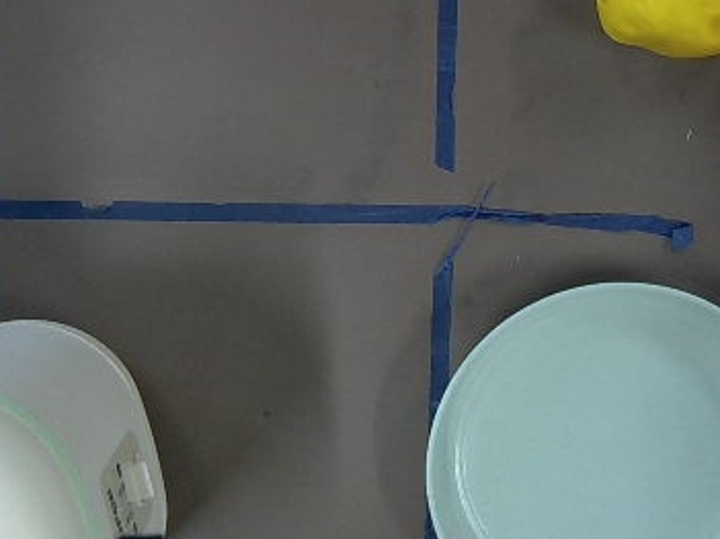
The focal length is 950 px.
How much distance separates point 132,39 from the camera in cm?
49.6

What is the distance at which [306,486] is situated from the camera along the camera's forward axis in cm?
53.7

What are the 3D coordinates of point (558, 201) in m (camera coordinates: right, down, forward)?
(0.107, -0.037, 0.512)

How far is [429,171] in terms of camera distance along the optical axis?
1.670 feet

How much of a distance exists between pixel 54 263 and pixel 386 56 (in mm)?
209

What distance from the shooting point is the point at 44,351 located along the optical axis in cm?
44.5

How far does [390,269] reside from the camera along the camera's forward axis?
51.8cm

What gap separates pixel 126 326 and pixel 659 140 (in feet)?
0.999

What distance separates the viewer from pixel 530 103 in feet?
1.650

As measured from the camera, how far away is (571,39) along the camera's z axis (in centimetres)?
49.7

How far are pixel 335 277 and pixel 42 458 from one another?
0.199 metres

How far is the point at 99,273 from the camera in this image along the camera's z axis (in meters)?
0.517

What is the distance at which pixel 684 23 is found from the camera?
44.7cm

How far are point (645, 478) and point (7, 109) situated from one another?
39.7 cm

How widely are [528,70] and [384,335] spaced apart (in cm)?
16.2

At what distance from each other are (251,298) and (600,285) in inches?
7.34

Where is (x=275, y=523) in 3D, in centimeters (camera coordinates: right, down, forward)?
(-4.6, 14.0, 54.0)

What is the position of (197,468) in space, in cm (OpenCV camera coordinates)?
(-8.9, 10.9, 53.5)
